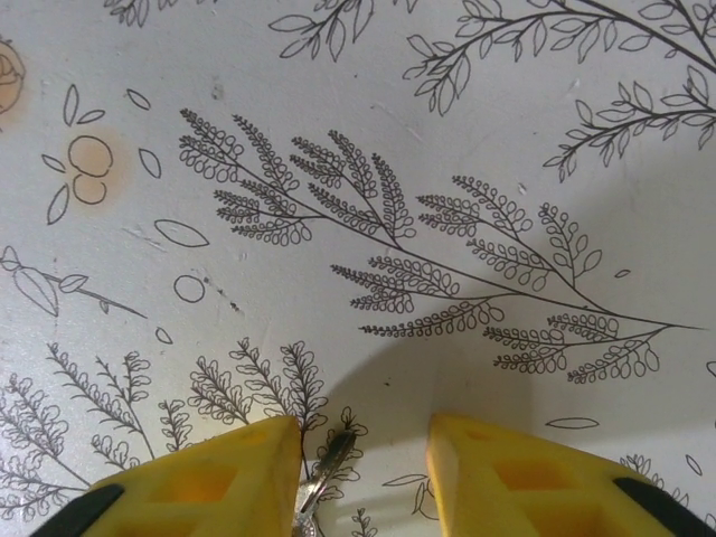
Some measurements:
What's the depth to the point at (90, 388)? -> It's roughly 9.2 centimeters from the lens.
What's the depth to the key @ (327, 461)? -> It's roughly 9.3 centimeters from the lens.
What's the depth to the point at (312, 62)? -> It's roughly 8.3 centimeters from the lens.
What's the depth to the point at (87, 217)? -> It's roughly 8.7 centimeters from the lens.
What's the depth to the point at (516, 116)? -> It's roughly 8.4 centimeters from the lens.
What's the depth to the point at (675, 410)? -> It's roughly 9.2 centimeters from the lens.
